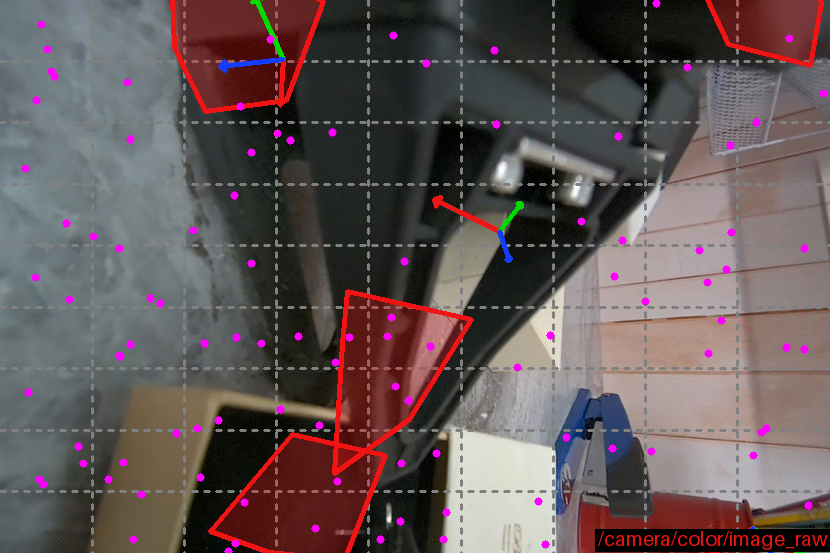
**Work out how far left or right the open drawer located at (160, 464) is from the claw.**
3.8 cm to the left

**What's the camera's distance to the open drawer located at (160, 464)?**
6.6 cm

